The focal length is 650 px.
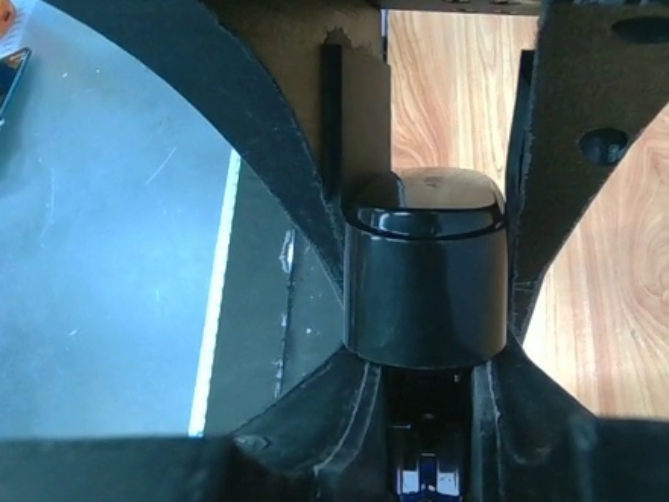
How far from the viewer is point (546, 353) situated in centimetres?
33.4

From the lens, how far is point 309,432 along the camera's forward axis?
0.079 meters

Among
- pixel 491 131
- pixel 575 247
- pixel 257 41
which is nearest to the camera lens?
pixel 257 41

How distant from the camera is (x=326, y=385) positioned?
9.7cm

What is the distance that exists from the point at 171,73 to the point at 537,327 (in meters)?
0.289

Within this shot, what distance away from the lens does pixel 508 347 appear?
0.109m

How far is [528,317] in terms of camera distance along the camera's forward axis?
13.9 centimetres

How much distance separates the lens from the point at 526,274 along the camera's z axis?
0.125 m

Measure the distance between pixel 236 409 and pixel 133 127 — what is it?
30.8 centimetres

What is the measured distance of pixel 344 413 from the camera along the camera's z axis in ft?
0.283

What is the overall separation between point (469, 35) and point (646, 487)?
46.4 cm

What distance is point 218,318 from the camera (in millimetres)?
457

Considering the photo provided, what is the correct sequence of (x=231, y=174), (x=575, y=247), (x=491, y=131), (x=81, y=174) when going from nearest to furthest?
(x=575, y=247) → (x=491, y=131) → (x=231, y=174) → (x=81, y=174)

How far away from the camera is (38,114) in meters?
0.705

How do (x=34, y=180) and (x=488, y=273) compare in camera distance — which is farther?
(x=34, y=180)

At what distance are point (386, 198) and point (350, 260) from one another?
0.012 metres

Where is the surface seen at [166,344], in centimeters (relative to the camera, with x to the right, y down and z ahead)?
(-11.4, 6.5, 47.4)

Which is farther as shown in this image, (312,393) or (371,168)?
(371,168)

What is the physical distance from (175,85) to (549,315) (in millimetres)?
287

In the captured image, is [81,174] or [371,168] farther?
[81,174]

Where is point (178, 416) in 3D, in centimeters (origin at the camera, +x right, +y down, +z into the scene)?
(-9.8, 10.7, 44.1)

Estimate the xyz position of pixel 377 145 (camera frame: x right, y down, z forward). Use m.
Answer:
(0.010, -0.022, 0.137)

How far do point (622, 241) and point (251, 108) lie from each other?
0.957 feet
